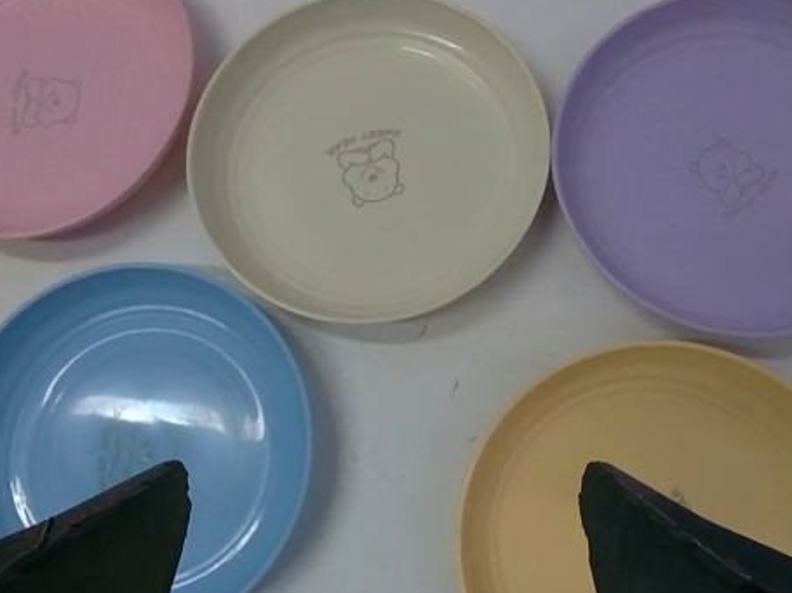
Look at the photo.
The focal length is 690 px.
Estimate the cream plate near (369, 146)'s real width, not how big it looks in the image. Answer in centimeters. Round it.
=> I'd say 19 centimeters.
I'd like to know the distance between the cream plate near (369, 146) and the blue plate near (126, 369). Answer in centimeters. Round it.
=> I get 19 centimeters.
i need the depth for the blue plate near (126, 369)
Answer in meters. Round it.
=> 0.38 meters.
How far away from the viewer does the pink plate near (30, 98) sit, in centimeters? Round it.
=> Roughly 41 centimeters from the viewpoint.
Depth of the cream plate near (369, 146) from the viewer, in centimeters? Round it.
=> 39 centimeters.
